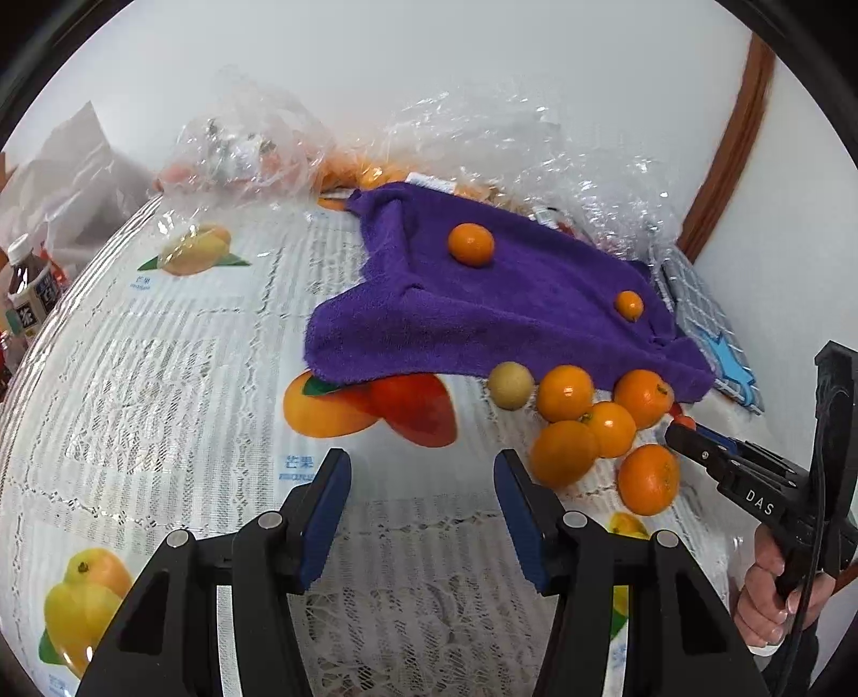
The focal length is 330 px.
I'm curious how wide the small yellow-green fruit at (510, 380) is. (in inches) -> 1.0 in.
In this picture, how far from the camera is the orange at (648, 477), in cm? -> 14.1 cm.
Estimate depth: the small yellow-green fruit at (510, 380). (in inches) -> 6.6 in.
